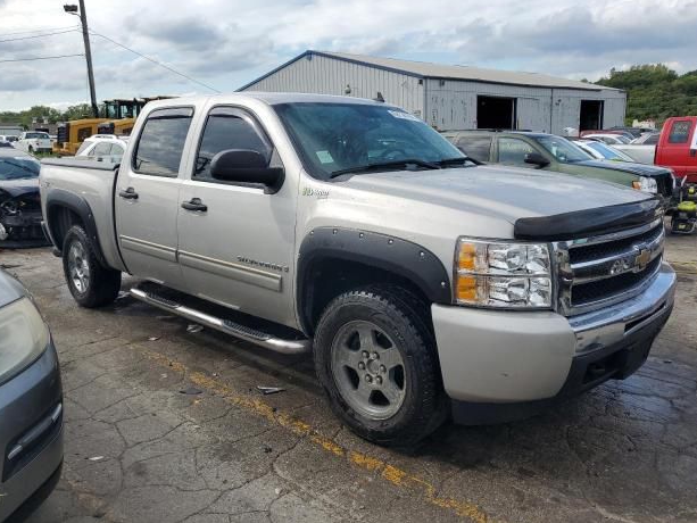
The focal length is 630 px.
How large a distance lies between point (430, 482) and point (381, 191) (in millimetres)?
1465

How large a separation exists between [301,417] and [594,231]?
1.97 m

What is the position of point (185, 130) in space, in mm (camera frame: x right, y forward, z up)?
(-1195, 4632, 966)

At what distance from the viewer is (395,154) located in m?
4.09

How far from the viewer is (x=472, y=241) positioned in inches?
110

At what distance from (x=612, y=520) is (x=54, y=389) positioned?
7.79 feet

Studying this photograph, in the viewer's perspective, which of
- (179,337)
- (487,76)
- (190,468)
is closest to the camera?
(190,468)

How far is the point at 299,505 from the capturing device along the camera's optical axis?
288 cm

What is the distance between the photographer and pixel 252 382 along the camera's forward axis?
433 cm

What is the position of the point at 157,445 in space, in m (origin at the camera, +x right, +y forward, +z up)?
(-1.05, 3.47, -1.01)

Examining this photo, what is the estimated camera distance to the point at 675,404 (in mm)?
3875

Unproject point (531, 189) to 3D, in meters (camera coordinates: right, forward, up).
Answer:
(0.96, 3.32, 0.38)

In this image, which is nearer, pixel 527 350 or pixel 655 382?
pixel 527 350

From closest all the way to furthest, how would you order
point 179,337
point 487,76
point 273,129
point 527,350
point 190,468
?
point 527,350
point 190,468
point 273,129
point 179,337
point 487,76

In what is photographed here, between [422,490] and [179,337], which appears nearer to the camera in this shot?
[422,490]

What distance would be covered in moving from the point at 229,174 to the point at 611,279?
82.9 inches

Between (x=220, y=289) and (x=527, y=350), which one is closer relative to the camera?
(x=527, y=350)

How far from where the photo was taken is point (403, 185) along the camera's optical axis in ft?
10.9

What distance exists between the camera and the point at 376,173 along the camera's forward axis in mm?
3699

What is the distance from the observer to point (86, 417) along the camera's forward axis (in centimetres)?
383

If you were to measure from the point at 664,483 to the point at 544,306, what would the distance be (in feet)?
3.64

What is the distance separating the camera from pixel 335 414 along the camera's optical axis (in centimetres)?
352

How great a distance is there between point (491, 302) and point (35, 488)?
1.93 meters
